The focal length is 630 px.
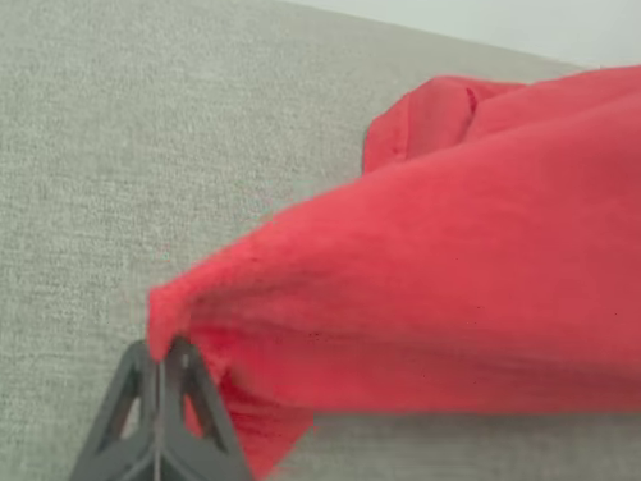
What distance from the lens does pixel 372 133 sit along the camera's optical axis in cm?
27.6

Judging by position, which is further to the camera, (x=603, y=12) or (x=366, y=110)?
(x=603, y=12)

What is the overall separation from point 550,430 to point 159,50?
0.708 feet

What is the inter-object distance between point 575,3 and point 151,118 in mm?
584

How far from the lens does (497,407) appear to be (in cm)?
18.3

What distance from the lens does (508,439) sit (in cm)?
18.4

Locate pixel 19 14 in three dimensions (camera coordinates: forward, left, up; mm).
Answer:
(271, 134, 105)

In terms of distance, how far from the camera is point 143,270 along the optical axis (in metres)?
0.176

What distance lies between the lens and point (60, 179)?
0.190 metres

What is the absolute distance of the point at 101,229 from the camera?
18.0 cm

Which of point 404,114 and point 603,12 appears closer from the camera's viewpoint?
point 404,114

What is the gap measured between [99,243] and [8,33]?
0.134 m

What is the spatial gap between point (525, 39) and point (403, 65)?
38.4 centimetres

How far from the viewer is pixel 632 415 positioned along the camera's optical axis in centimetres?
21.3

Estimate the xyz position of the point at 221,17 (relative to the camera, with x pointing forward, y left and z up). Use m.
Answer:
(0.350, 0.054, 0.120)

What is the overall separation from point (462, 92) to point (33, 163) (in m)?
0.169

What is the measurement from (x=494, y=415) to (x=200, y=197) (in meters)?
0.112

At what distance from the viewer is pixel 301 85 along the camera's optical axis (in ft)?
0.983

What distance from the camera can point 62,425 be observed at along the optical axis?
0.133 meters

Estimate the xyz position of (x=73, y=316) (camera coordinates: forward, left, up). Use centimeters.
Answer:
(15.4, 6.4, -1.9)
